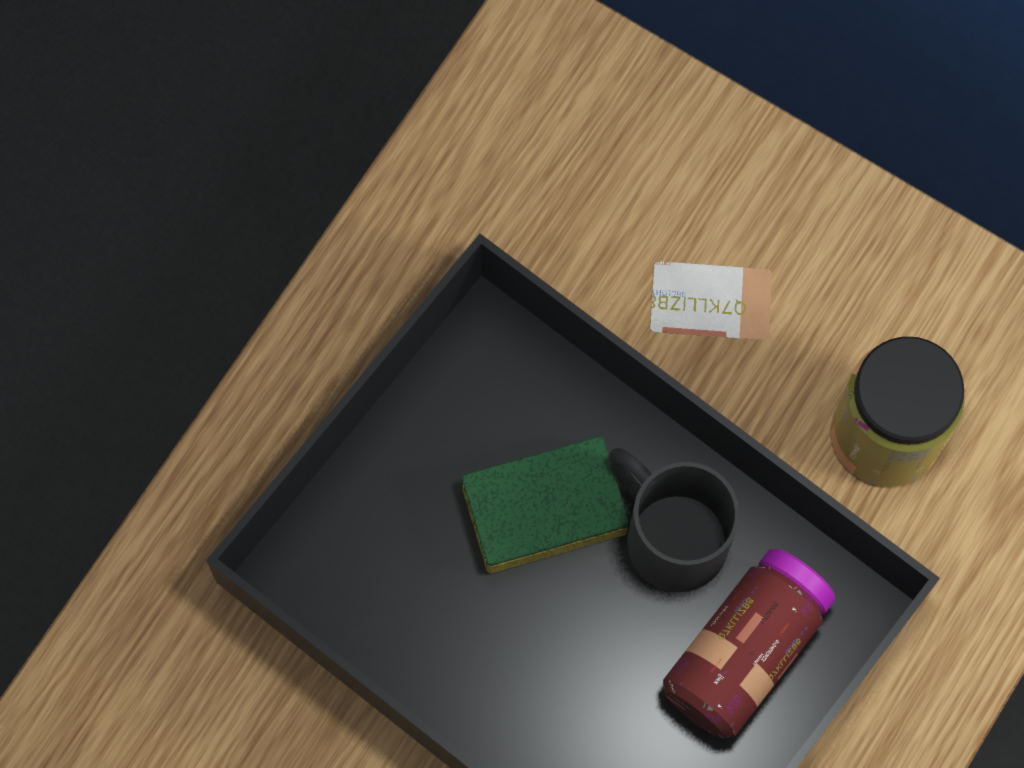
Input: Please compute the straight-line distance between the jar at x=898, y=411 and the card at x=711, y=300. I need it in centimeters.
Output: about 21 cm
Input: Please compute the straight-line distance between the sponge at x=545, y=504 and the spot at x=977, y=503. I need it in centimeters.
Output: about 31 cm
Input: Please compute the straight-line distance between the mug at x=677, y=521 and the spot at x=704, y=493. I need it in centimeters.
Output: about 4 cm
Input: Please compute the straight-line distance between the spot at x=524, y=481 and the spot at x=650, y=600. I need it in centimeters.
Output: about 12 cm
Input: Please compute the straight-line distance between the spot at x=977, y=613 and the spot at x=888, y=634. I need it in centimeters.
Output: about 11 cm
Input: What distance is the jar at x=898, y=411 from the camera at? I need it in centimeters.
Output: about 187 cm
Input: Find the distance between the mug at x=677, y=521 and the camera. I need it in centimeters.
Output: about 197 cm
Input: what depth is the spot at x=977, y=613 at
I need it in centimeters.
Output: about 196 cm
